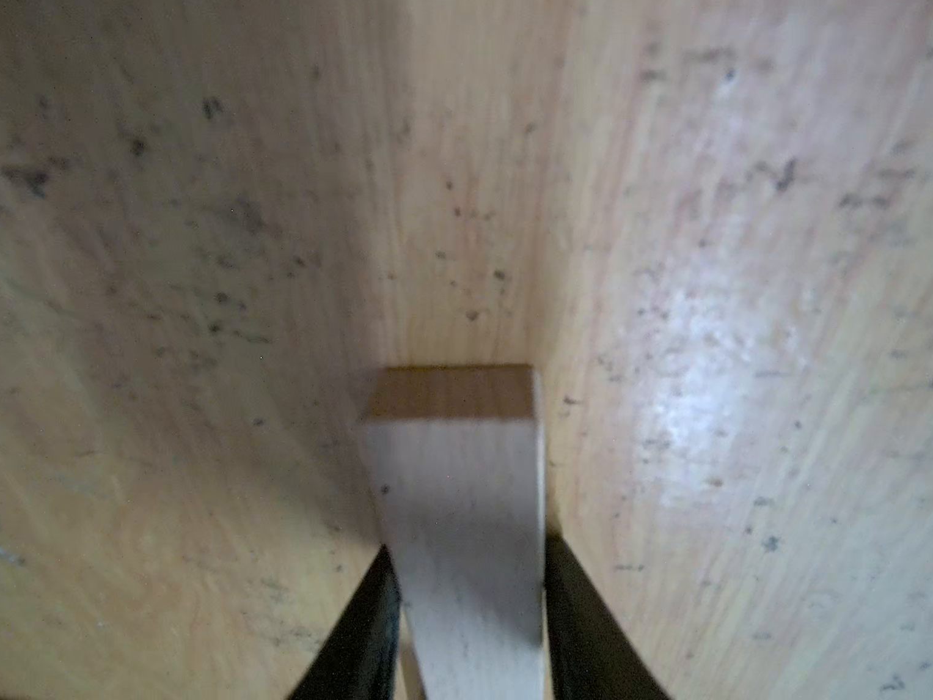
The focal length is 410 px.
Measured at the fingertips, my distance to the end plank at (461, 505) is 33 mm.
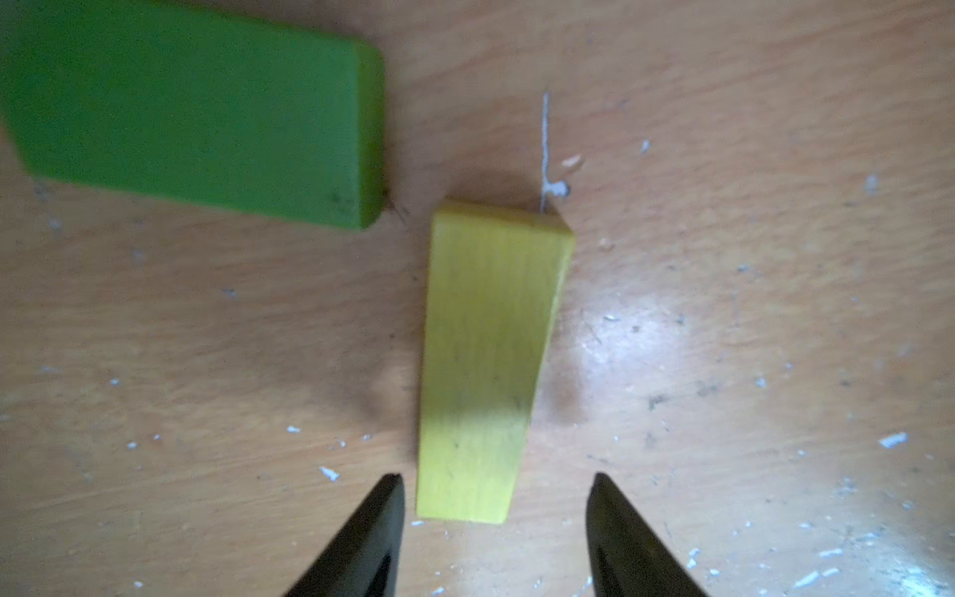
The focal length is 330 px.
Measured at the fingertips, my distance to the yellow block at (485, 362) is 41 mm.
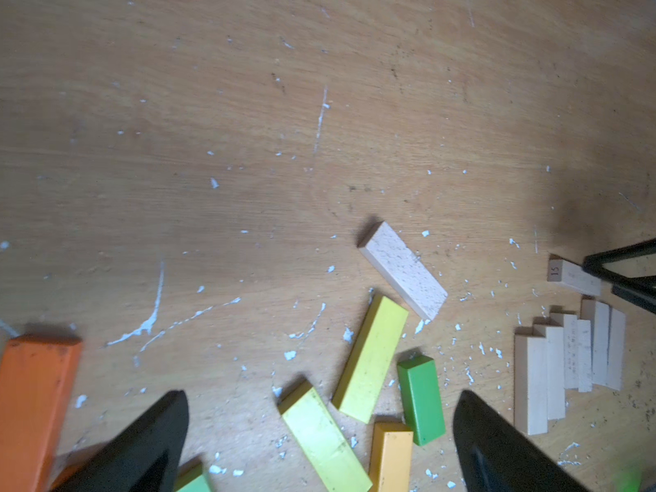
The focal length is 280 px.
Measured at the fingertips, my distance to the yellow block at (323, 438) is 132 mm.
